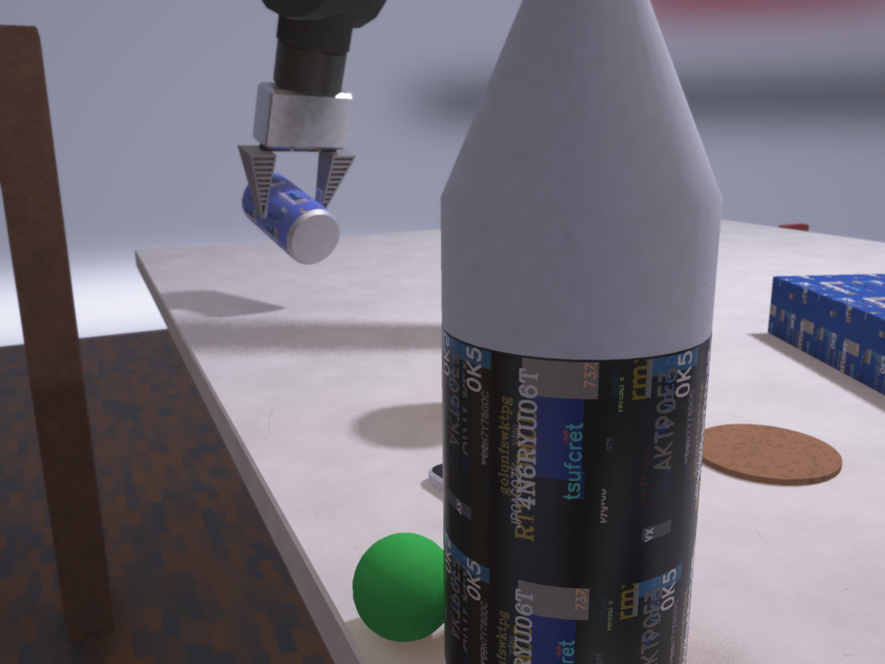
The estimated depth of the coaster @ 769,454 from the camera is 49.7cm.
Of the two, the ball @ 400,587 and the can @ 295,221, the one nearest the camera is the ball.
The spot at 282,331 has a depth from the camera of 81.8cm.
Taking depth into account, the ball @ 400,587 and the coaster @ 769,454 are 29.1cm apart.
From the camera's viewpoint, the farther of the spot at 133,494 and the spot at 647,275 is the spot at 133,494.
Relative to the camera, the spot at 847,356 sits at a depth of 65.9cm.
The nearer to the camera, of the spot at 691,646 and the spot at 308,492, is the spot at 691,646.
